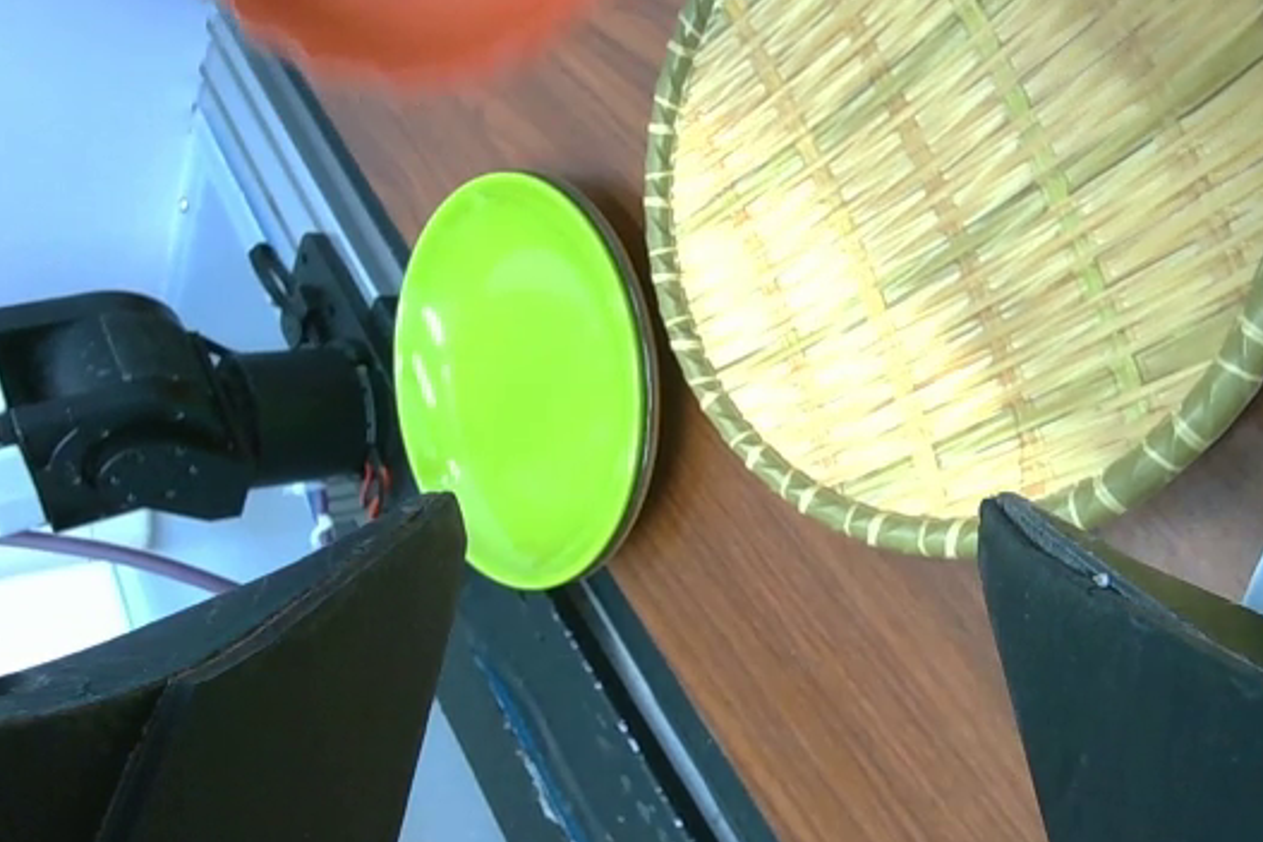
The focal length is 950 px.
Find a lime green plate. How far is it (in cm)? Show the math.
Position in the image: (526, 358)
Endpoints: (524, 176), (524, 588)
Size in pixels = 588 - 176 = 412 px
Actual size: about 14.9 cm
Depth = focal length * actual size / size in pixels = 950 * 14.9 / 412 = 34.4 cm
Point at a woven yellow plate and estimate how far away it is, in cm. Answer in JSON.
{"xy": [995, 161], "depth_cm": 21.5}
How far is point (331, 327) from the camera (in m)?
0.474
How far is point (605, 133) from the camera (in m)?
0.331
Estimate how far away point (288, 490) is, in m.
0.553
